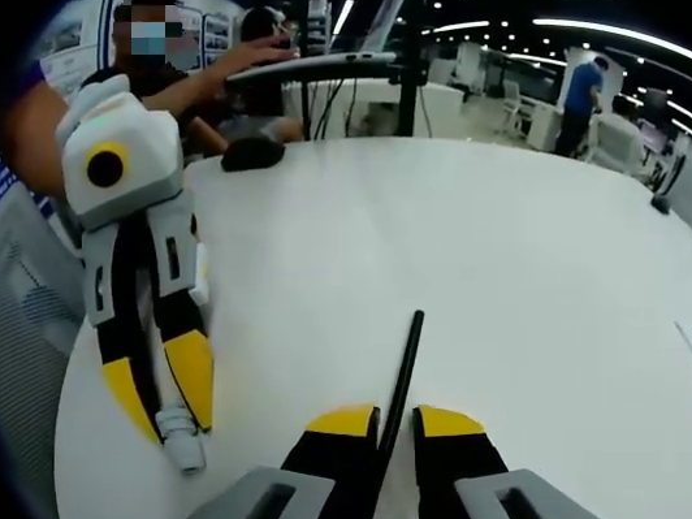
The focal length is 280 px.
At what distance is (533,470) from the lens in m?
0.079

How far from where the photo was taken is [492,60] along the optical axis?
151.76 inches

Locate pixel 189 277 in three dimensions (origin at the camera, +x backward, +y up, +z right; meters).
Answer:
(-0.130, -0.008, -0.084)

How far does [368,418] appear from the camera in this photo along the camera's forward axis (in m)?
0.089

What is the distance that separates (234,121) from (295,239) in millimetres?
1230

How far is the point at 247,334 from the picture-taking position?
0.157m

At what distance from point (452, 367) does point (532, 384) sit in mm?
50

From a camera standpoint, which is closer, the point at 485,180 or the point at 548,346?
the point at 548,346

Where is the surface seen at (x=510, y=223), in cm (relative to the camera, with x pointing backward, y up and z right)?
(-24.1, 3.9, 16.4)

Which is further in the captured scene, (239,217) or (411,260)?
(239,217)

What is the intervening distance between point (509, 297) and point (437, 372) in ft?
0.271

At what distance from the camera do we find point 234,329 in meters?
0.160

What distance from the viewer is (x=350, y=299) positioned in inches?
6.89

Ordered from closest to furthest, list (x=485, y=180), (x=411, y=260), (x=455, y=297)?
1. (x=455, y=297)
2. (x=411, y=260)
3. (x=485, y=180)

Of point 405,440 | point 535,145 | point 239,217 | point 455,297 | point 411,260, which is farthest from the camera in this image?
point 535,145

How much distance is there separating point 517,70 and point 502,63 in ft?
1.075

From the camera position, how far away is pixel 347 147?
40.8cm

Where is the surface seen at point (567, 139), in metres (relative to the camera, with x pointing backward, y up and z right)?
(-2.231, 1.491, 2.521)

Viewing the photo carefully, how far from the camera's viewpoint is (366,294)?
0.177 m

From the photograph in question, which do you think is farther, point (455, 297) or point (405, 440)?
point (455, 297)

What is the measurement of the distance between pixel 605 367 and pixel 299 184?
339 mm

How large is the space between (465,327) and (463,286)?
0.117 feet

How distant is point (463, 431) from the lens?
72 mm
